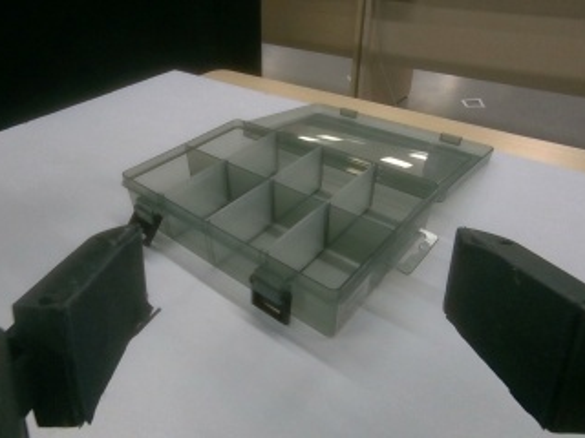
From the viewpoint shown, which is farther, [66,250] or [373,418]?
[66,250]

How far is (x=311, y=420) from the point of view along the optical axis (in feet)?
0.616

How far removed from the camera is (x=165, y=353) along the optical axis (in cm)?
21.5

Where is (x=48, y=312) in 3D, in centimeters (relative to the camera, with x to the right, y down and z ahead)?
(-3.8, 1.5, 5.8)

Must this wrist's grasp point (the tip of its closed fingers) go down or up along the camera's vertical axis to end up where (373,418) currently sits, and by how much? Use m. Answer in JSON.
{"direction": "down", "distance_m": 0.086}

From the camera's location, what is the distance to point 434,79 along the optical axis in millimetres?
2265

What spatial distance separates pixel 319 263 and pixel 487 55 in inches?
51.79

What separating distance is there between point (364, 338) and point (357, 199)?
0.350 ft

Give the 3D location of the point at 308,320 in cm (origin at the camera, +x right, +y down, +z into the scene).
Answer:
(0.8, 5.7, 22.2)

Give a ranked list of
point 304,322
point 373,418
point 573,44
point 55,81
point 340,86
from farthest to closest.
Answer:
1. point 340,86
2. point 573,44
3. point 55,81
4. point 304,322
5. point 373,418

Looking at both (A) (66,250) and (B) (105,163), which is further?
(B) (105,163)

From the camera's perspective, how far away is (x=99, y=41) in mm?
800

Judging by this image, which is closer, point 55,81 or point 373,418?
point 373,418

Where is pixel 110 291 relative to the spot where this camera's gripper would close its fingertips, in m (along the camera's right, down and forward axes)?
(-0.034, 0.005, -0.040)

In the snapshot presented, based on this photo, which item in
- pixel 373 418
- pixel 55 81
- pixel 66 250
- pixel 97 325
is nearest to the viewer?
pixel 97 325

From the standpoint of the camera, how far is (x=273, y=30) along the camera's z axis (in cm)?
188.3

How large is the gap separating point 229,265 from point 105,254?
0.177 meters

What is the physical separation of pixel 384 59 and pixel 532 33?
533 millimetres

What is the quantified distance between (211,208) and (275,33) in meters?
1.802

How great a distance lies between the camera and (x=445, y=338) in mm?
226

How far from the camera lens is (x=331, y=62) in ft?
8.543

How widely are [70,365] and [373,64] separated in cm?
177.9

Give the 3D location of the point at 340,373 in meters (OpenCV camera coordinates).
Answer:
(0.025, 0.080, 0.207)

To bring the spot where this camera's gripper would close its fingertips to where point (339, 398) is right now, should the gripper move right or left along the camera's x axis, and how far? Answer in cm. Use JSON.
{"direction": "right", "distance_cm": 2.3}

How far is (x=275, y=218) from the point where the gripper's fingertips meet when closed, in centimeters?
18.7

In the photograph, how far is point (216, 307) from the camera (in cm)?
24.1

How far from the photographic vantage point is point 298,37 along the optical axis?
5.912 feet
